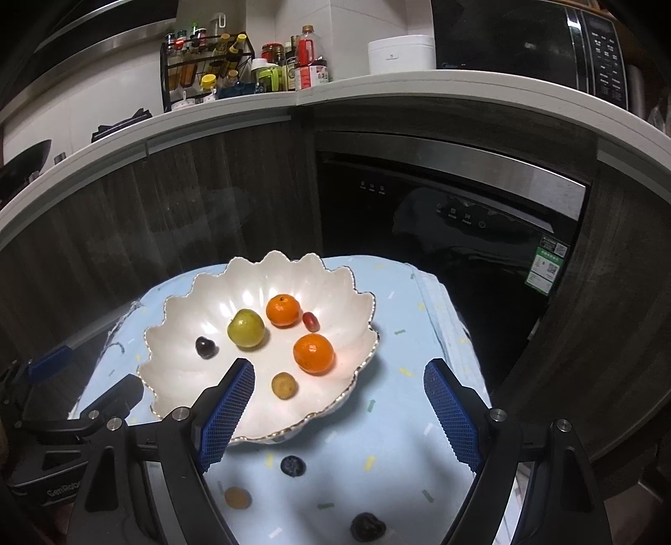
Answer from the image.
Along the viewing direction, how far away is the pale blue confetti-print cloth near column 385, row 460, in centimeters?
19.9 cm
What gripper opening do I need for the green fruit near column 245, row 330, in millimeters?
44 mm
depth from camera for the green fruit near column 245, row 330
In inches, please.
11.6 in
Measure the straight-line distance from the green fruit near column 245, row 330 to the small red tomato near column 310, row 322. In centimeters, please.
8.4 cm
